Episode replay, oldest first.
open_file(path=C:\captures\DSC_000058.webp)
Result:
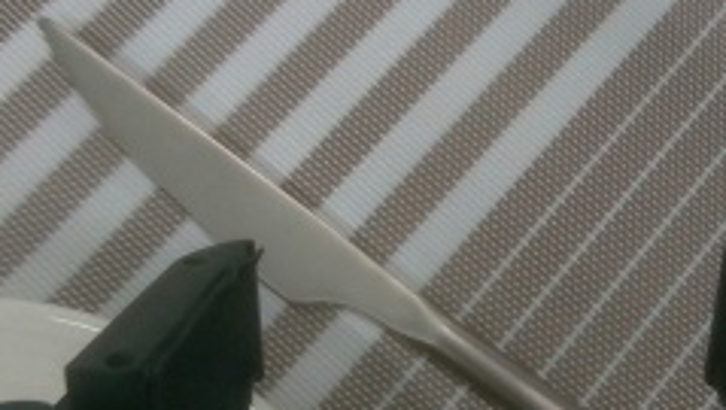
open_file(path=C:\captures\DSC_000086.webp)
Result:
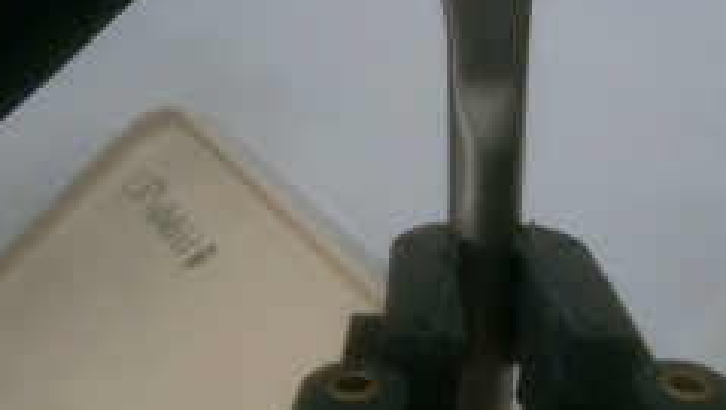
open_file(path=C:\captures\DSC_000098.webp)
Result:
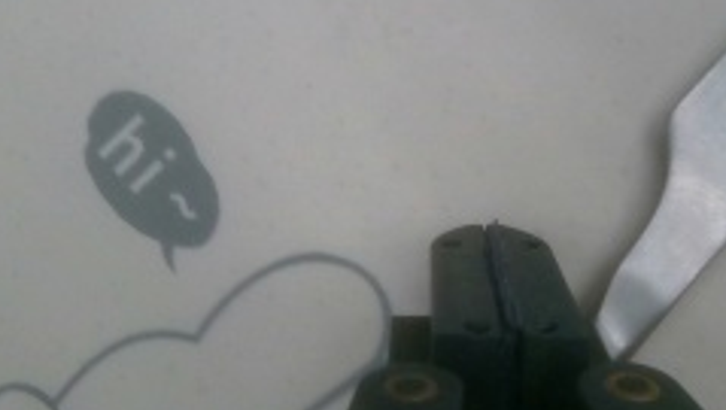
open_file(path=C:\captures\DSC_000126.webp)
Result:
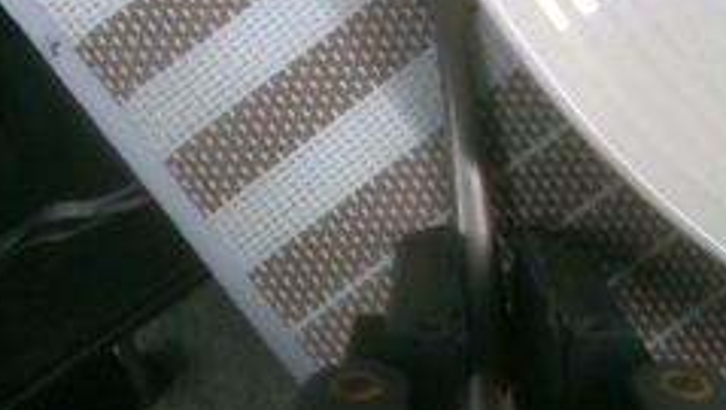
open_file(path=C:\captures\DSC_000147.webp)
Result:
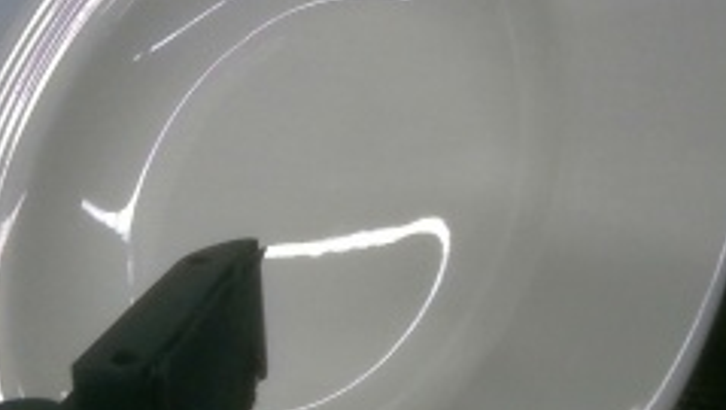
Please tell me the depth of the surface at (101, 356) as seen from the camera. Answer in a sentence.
I'd say 72 millimetres.
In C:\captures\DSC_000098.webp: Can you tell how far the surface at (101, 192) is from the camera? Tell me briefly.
Estimated at 125 millimetres.
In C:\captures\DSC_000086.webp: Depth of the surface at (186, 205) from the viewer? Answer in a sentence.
I'd say 361 millimetres.
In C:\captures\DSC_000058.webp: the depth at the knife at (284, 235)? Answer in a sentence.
It's 176 millimetres away.
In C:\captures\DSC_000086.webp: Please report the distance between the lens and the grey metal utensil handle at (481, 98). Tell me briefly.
Looks like 82 millimetres.
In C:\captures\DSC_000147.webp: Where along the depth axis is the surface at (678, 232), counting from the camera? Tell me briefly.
About 89 millimetres.
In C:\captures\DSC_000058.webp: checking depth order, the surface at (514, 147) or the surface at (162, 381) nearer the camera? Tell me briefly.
Should be the surface at (162, 381).
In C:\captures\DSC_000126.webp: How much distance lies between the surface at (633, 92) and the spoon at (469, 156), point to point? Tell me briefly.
Around 35 millimetres.
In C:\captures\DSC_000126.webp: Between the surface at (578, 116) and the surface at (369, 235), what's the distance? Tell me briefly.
Around 49 millimetres.
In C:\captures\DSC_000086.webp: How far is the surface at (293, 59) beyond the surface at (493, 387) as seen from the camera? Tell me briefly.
302 millimetres more distance.
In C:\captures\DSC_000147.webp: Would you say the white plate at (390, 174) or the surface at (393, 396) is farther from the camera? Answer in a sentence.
That would be the white plate at (390, 174).
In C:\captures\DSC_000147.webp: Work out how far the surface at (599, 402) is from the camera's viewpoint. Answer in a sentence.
The camera is 89 millimetres from the surface at (599, 402).
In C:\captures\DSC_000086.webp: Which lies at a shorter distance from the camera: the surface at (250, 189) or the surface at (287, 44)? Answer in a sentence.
That's the surface at (250, 189).
